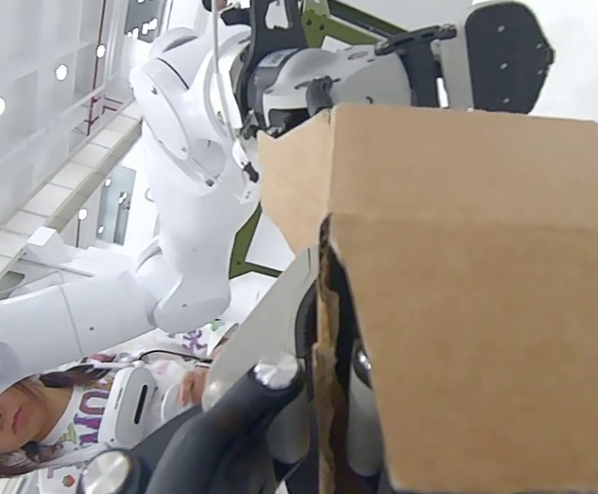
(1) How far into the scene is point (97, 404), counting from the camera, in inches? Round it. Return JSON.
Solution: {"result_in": 34}
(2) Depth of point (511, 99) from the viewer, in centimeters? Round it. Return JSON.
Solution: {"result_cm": 22}
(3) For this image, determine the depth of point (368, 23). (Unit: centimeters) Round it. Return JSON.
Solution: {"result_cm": 99}
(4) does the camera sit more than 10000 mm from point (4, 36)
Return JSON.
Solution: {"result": false}
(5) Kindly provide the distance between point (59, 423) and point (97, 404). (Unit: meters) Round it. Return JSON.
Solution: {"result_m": 0.07}
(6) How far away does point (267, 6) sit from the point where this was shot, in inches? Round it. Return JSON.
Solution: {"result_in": 10}
